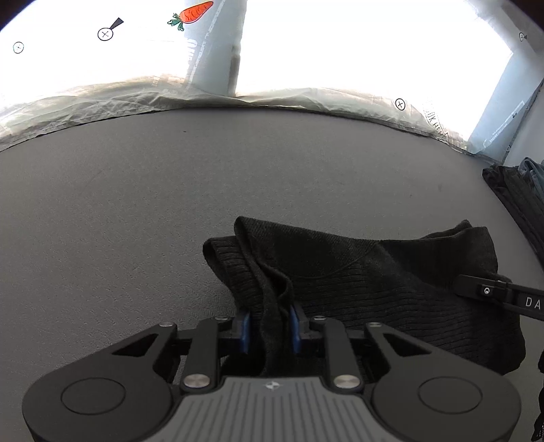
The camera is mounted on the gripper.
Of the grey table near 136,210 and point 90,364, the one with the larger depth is the grey table near 136,210.
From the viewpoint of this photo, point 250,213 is 9.5 inches away.
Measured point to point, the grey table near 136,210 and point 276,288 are 6.5 inches apart.
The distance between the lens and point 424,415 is 1.7 inches.
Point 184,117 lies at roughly 13.1 inches from the camera.
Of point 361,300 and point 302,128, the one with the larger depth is point 302,128.
